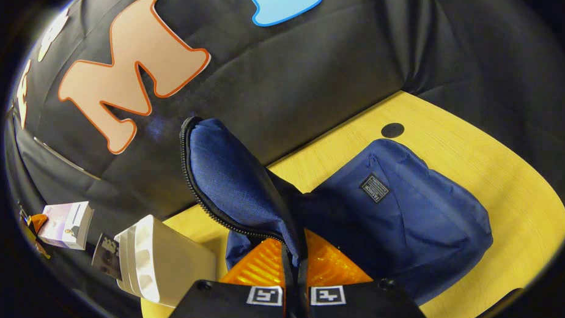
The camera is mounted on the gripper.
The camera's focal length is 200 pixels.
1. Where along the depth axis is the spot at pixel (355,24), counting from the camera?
278 mm
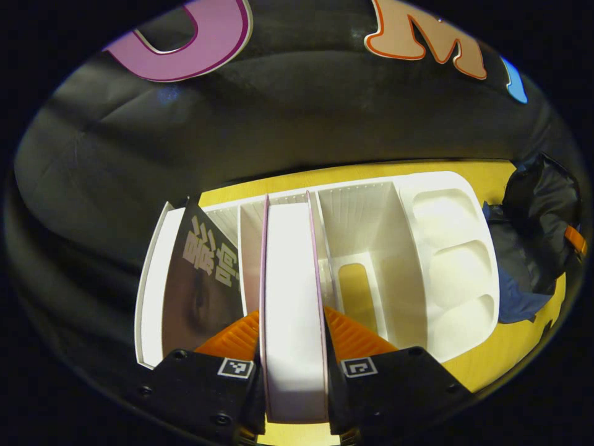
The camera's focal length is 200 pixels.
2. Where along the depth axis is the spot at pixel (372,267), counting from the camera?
296 mm
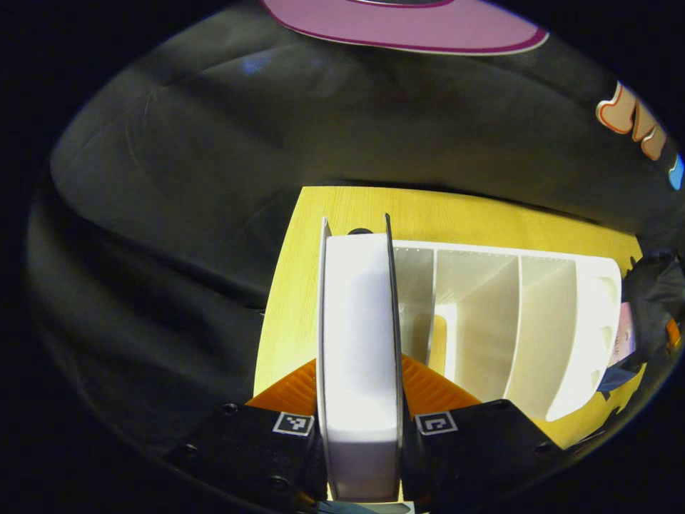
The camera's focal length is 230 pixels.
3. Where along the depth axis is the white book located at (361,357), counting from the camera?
105 mm
